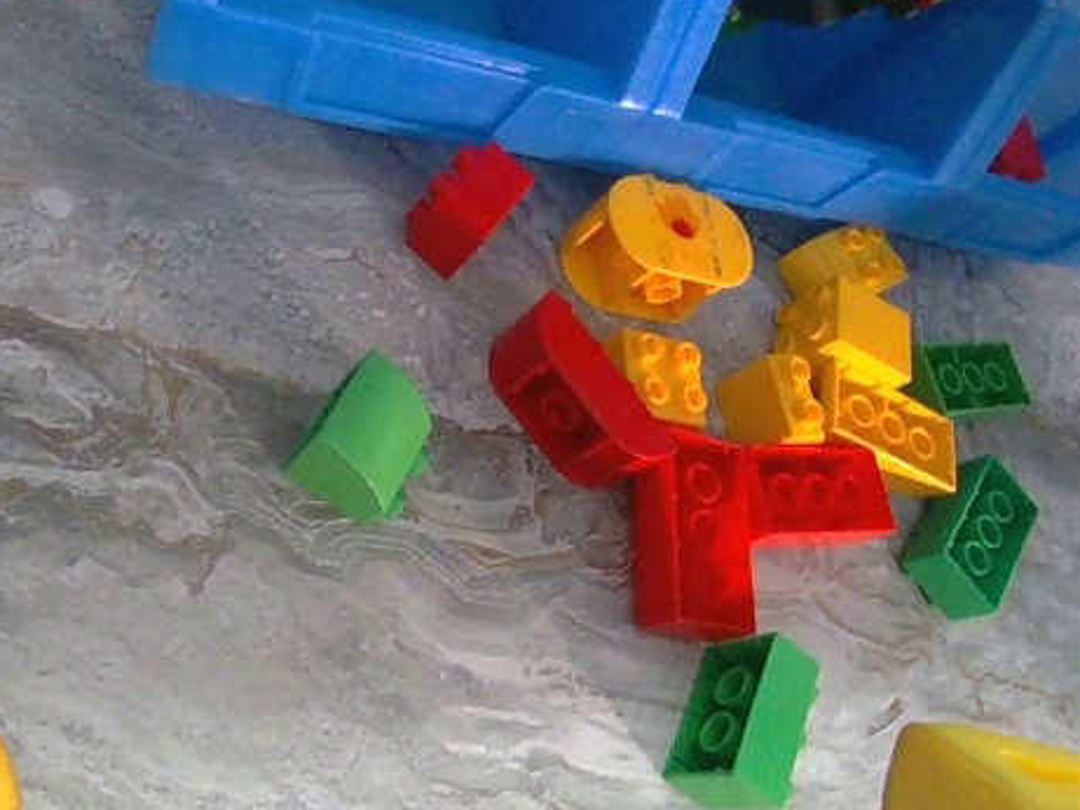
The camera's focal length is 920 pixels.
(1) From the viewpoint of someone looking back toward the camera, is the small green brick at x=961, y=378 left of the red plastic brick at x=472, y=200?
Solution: Yes
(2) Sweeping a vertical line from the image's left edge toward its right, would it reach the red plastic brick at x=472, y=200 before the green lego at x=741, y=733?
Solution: Yes
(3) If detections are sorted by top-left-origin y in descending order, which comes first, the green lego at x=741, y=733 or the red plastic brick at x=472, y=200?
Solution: The green lego
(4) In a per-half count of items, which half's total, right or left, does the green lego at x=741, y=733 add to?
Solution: Right
